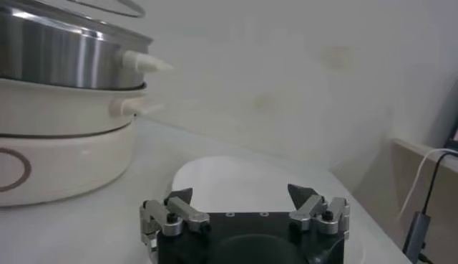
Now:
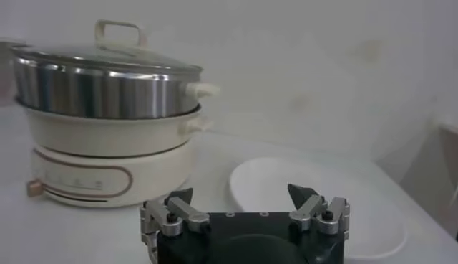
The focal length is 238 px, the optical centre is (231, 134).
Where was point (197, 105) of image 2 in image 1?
[142, 83]
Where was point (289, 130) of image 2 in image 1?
[250, 130]
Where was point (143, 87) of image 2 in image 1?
[64, 42]
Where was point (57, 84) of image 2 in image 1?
out of view
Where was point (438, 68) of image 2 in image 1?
[396, 84]
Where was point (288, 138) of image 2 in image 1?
[247, 140]
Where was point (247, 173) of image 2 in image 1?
[199, 172]
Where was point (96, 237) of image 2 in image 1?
out of view
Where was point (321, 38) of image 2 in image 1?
[292, 38]
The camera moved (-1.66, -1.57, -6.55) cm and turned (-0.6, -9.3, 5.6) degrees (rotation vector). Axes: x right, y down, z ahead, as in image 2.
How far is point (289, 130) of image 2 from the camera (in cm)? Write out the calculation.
Match in image 1: (250, 130)
Lens distortion: small
Without the rotation = (250, 130) rotated by (0.6, 9.3, -5.6) degrees = (289, 124)
Disparity in y = 124 − 130 = -6 px, too small to triangulate
Depth ≈ 77.6 cm
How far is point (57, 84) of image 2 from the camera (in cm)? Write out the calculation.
Match in image 1: out of view, so can't triangulate
Depth ≈ 29.2 cm
